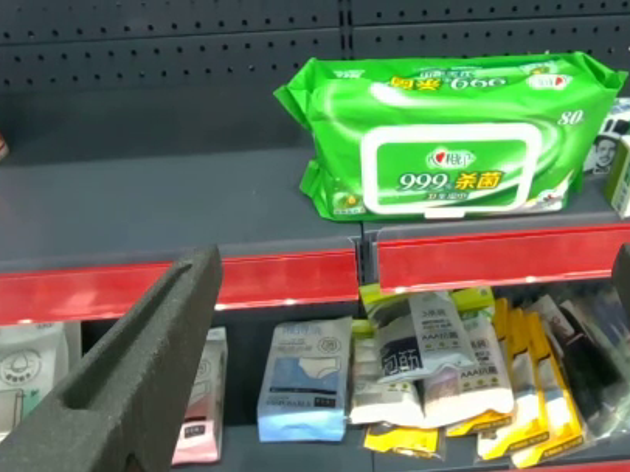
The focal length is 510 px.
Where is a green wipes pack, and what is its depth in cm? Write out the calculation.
Pixel: (455, 137)
Opposite edges: (315, 140), (594, 133)
Apparent span = √((594 - 315)² + (140 - 133)²) = 279 px
True span ≈ 15.3 cm
Distance = focal length · true span / apparent span = 510 · 15.3 / 279 = 28.0 cm
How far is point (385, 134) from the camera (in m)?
0.27
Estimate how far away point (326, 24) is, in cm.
50.4
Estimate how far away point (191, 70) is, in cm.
53.1
